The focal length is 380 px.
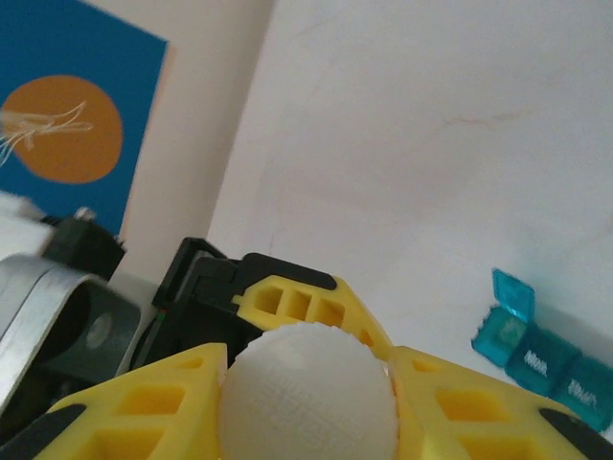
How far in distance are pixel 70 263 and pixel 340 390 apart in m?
0.078

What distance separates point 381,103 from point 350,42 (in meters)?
0.115

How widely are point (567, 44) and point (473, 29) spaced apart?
0.087 metres

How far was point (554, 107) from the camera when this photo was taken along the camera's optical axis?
280 millimetres

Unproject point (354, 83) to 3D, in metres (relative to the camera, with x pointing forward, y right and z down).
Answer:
(0.450, 0.060, -0.175)

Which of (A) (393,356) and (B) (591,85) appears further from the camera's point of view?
(B) (591,85)

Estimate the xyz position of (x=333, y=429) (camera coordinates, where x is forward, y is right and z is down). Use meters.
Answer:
(0.074, 0.006, 0.039)

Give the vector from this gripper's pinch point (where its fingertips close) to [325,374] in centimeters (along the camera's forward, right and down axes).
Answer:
(-1.5, 0.3, -0.3)

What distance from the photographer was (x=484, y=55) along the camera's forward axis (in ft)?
1.081

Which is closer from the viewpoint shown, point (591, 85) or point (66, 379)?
point (66, 379)

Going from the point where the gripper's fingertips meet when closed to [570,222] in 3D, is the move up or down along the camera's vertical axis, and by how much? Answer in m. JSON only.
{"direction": "up", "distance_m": 0.039}

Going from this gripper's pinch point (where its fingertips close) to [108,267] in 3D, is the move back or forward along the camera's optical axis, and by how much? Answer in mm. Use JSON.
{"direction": "forward", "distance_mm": 21}

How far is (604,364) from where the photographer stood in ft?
0.734

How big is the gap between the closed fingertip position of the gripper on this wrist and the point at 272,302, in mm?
54

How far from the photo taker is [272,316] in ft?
0.448

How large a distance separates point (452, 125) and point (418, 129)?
3.7 centimetres

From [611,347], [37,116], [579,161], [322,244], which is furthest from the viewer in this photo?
[37,116]

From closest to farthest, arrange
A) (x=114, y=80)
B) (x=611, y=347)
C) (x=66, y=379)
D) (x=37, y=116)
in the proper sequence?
(x=66, y=379) < (x=611, y=347) < (x=37, y=116) < (x=114, y=80)

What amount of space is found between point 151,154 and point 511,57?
55.0cm

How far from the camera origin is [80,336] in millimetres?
98

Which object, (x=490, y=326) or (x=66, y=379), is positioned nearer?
(x=66, y=379)

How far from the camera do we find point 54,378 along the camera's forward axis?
92mm

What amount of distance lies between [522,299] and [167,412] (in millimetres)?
235

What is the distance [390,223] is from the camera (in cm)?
37.6

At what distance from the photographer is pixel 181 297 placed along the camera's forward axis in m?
0.150

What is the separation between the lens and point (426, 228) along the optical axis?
1.131 ft

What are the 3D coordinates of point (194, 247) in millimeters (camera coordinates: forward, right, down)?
(167, -48, 8)
